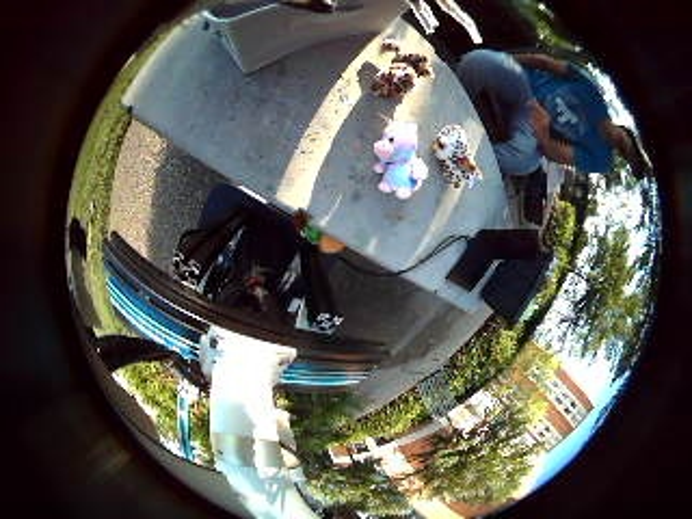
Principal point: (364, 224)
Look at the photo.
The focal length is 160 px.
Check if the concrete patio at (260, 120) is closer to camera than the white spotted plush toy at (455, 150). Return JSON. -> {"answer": true}
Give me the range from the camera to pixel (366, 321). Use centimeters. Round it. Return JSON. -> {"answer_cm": 134}
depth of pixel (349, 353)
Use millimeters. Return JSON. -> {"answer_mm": 260}
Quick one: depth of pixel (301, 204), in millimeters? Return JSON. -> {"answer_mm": 316}
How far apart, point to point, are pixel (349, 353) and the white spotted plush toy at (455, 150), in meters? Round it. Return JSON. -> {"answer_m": 0.49}
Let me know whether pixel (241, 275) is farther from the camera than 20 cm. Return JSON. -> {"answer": true}
